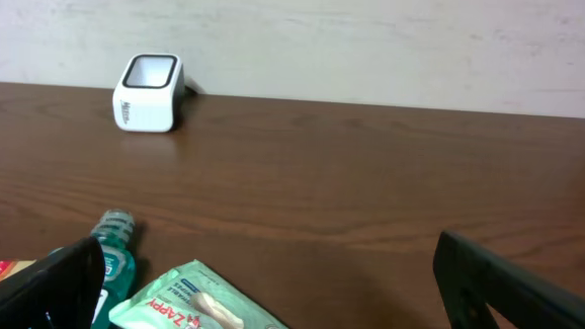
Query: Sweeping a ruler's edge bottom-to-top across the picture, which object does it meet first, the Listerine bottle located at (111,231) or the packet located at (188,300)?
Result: The packet.
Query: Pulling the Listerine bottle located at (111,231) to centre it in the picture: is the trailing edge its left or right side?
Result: Left.
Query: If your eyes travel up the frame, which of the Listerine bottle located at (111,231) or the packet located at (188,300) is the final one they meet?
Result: The Listerine bottle.
